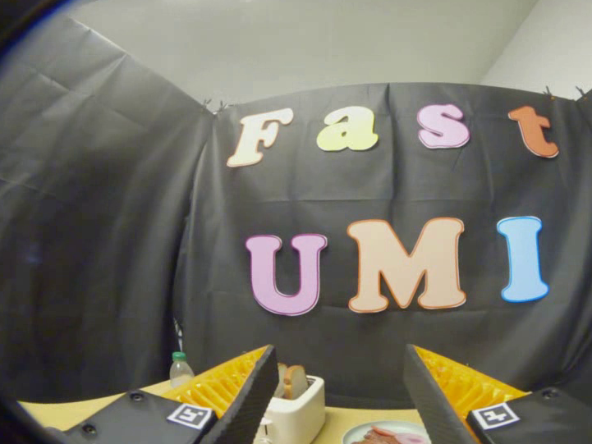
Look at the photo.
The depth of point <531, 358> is 46.7 centimetres.
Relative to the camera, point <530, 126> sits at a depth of 68.3 centimetres.
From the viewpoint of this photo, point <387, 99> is 97.0 centimetres away.
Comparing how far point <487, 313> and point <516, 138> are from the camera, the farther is point <516, 138>.
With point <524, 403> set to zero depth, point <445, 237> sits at 67.3 centimetres.
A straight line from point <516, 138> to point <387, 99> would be 55.1 centimetres long.
